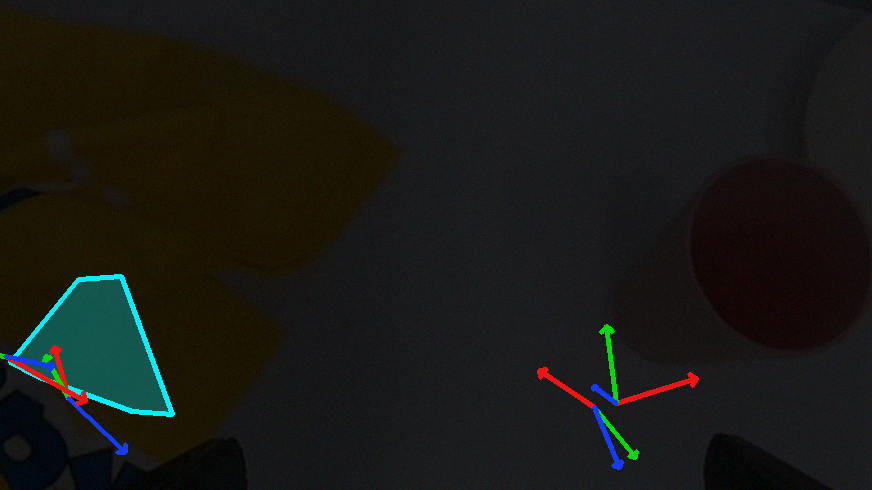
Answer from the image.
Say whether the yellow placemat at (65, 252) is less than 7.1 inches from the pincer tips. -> No
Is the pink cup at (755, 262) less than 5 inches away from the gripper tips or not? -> No
